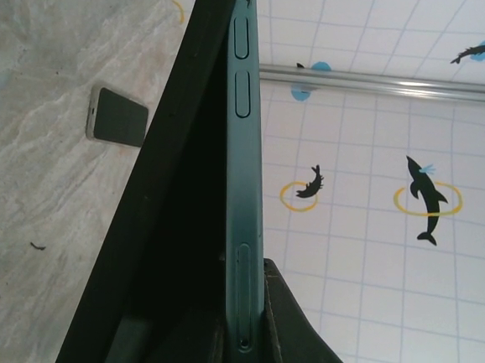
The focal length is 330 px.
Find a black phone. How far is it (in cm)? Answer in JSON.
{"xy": [117, 118], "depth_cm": 47.3}
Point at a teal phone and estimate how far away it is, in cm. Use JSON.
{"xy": [243, 129], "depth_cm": 7.6}
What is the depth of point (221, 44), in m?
0.082
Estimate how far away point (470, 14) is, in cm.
56.2
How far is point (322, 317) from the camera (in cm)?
63.6
